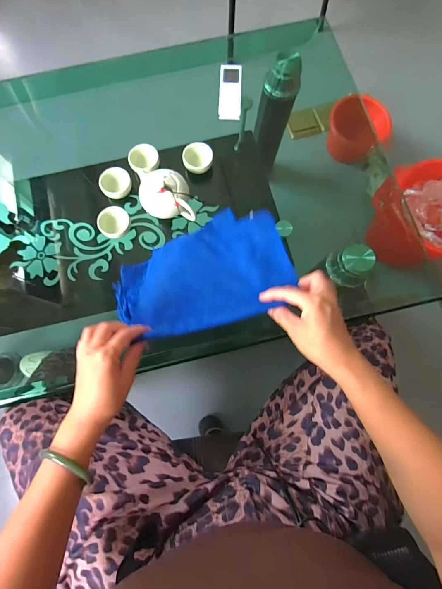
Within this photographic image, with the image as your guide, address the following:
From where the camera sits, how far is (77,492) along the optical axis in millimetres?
331

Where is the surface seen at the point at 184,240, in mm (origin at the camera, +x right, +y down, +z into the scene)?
(-62, -91, 500)

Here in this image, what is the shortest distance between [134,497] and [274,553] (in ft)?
0.754

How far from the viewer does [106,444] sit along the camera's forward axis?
46.2 centimetres

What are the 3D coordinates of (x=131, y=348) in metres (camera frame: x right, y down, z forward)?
(-0.116, 0.068, 0.389)

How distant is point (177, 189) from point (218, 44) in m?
0.395

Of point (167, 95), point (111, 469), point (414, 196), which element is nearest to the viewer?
point (111, 469)

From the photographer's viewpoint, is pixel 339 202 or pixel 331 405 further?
pixel 339 202

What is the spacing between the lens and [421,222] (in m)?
0.822

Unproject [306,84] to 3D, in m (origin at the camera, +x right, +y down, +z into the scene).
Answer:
(0.353, -0.878, 1.233)

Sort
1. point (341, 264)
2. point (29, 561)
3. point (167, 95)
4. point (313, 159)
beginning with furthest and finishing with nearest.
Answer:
point (313, 159) → point (167, 95) → point (341, 264) → point (29, 561)

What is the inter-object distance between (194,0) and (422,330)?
5.434ft

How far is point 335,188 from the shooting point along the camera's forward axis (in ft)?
3.611

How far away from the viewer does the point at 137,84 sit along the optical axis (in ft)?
2.286

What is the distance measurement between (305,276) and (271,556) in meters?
0.286

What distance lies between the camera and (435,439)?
1.021ft

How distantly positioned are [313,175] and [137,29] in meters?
1.090

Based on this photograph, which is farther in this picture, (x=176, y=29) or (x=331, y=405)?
(x=176, y=29)

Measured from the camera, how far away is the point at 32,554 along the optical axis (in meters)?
0.286

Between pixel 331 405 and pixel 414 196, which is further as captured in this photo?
pixel 414 196

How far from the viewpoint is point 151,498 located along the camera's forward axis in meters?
0.417

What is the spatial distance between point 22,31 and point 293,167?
1334mm

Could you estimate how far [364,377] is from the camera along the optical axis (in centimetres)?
33.0
